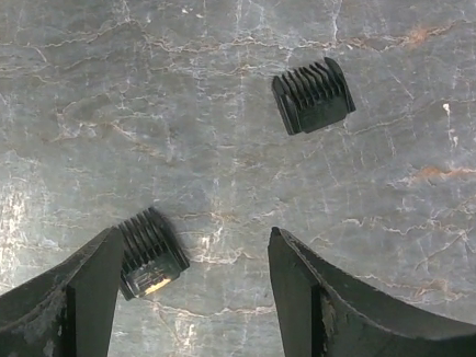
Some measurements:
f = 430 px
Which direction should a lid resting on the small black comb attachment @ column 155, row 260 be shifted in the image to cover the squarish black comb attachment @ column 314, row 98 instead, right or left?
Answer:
right
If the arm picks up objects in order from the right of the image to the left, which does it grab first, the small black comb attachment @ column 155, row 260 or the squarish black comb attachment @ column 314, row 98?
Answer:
the squarish black comb attachment
